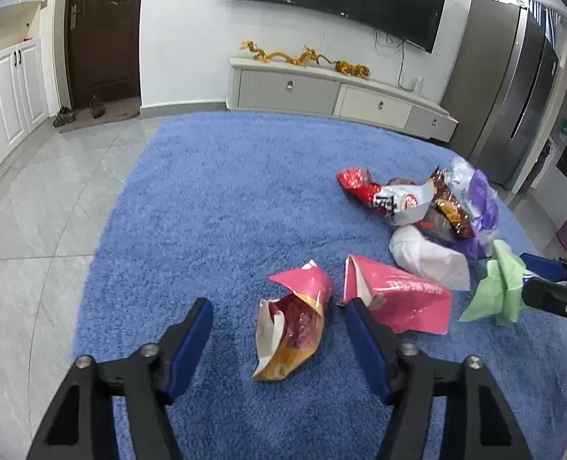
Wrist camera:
Tell me if the blue rug at column 211, row 215 is nearer to the camera than 10 in.
1: No
2: Yes
2
What is the depth value of pixel column 128, row 317?
1: 2.2 in
2: 4.7 in
3: 9.9 in
4: 1.1 in
2
Is the pink packet at column 403, row 295 at a shallower depth than the low TV cabinet at column 338, row 93?
1: No
2: Yes
2
Is the white bag at column 426, row 257 more than 14 in from where the picture was taken?
1: No
2: Yes
1
I'm checking: pixel column 128, row 135 further than 33 in from the camera?
1: Yes
2: No
1
depth of pixel column 363, row 347 relative to pixel column 444, row 376, how much more
(Unit: inches)
1.1 in.
What's the range from the camera to pixel column 366, row 283?
1: 4.9 in
2: 3.1 in
3: 2.0 in
1
When you look at this picture and think about how far things are from the camera, which would you say is nearer, pixel column 292, row 58 or pixel column 356, row 201?
1: pixel column 356, row 201
2: pixel column 292, row 58
1
